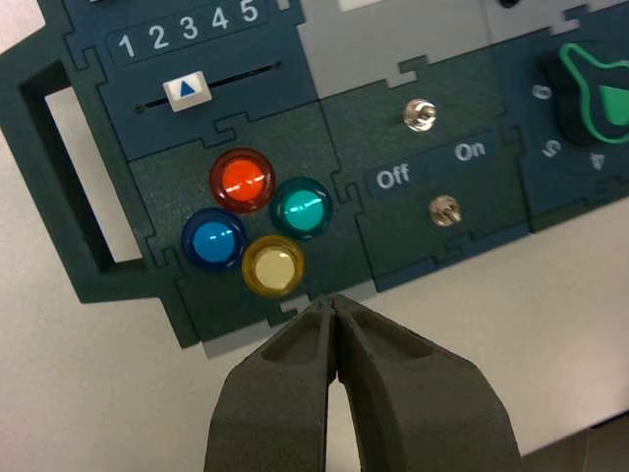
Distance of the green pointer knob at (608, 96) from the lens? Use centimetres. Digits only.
22
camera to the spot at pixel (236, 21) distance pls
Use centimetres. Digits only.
20
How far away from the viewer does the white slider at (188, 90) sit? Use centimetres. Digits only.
19
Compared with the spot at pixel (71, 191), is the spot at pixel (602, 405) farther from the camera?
Yes
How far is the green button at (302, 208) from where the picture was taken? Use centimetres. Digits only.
21
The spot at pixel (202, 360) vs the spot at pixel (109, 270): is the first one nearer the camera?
No
